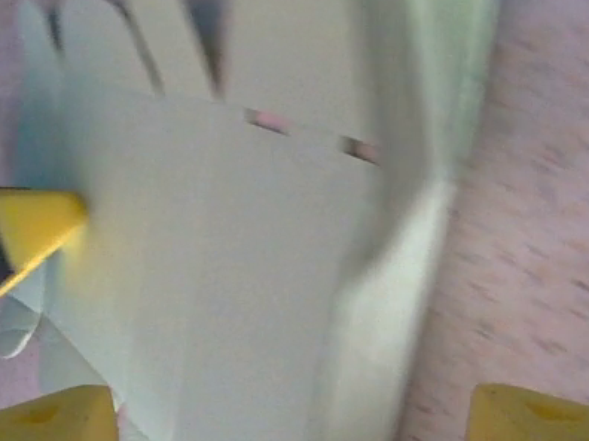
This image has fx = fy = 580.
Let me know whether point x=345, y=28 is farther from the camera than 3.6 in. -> yes
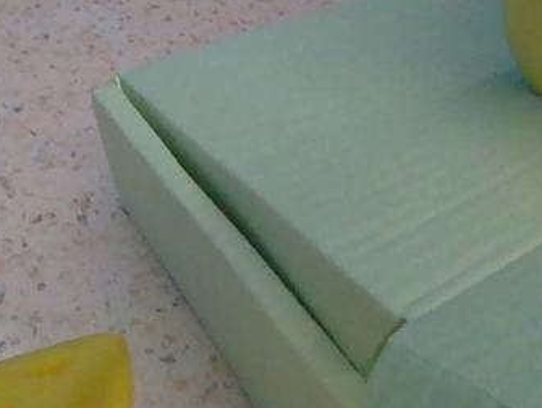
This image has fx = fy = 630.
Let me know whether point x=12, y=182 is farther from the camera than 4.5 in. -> yes
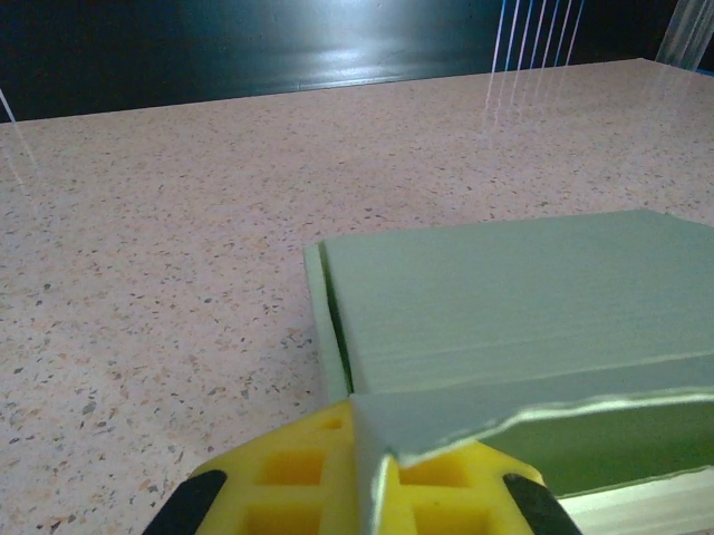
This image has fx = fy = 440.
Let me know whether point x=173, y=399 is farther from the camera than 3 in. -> yes
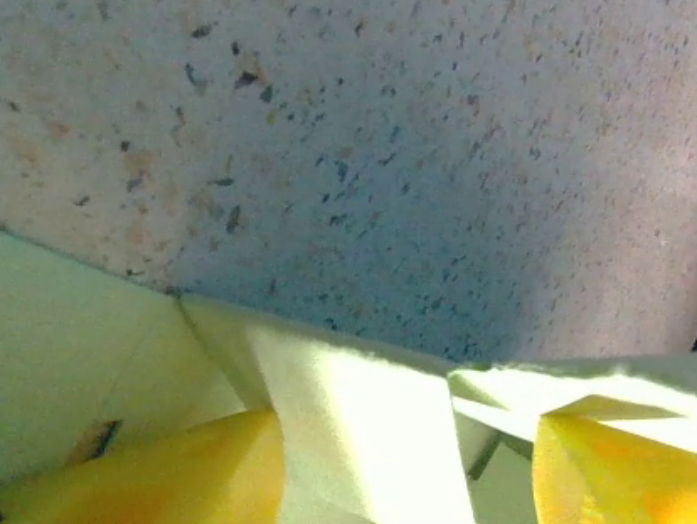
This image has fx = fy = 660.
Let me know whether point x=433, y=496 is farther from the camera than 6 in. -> no
